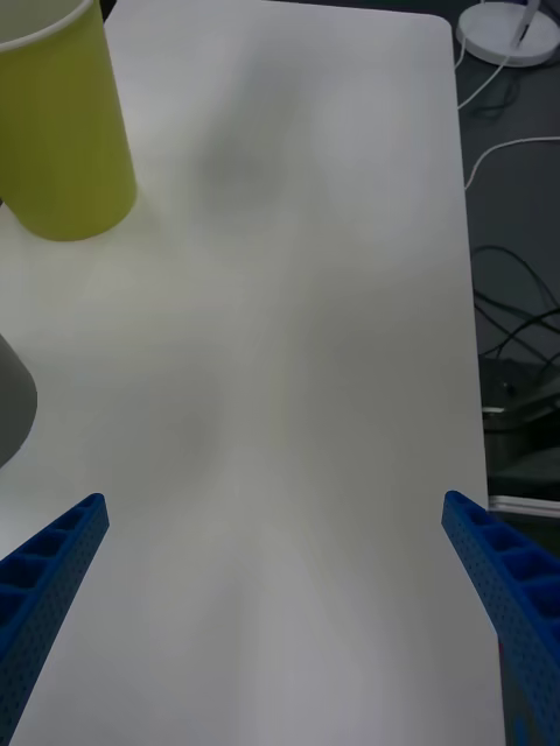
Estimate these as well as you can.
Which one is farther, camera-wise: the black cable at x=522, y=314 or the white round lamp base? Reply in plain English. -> The white round lamp base is further away.
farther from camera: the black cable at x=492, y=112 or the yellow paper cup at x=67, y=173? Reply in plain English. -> I'd go with the black cable.
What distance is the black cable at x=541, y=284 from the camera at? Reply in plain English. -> Around 165 cm.
